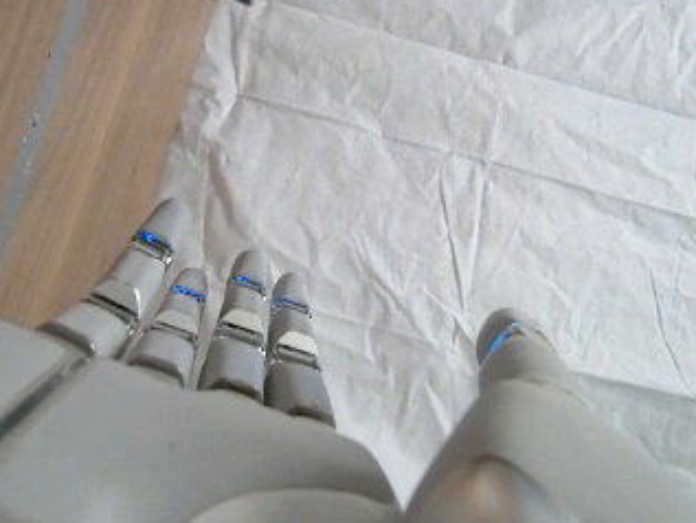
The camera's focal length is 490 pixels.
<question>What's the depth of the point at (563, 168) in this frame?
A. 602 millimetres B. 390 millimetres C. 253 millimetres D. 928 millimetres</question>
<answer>A.</answer>
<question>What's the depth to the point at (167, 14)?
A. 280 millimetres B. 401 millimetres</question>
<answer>B.</answer>
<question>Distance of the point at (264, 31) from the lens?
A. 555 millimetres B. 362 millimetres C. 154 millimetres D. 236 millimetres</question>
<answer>A.</answer>
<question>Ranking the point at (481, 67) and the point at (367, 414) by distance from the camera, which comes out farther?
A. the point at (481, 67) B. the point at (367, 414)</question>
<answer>A.</answer>
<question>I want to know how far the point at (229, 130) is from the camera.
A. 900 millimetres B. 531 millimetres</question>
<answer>B.</answer>
